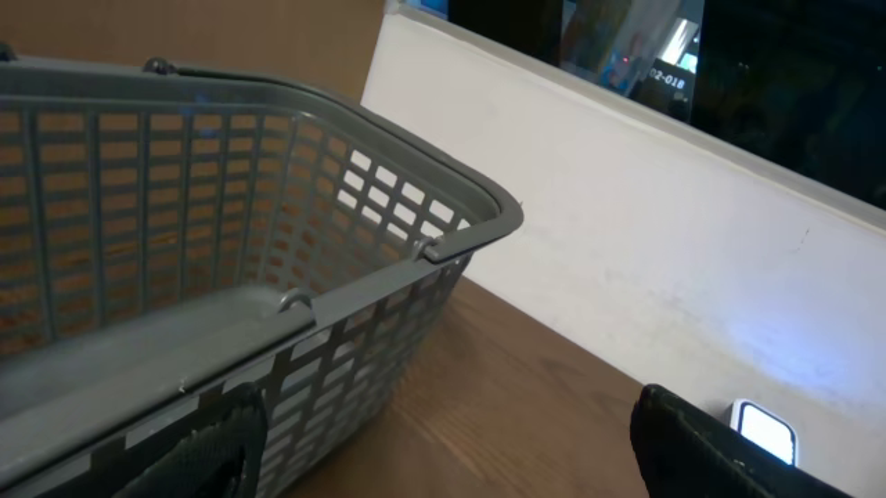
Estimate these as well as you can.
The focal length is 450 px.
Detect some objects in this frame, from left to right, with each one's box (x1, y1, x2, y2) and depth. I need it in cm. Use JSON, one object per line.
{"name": "gray plastic basket", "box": [0, 58, 522, 497], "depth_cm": 43.1}
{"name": "white plastic device", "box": [730, 398, 799, 466], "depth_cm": 58.4}

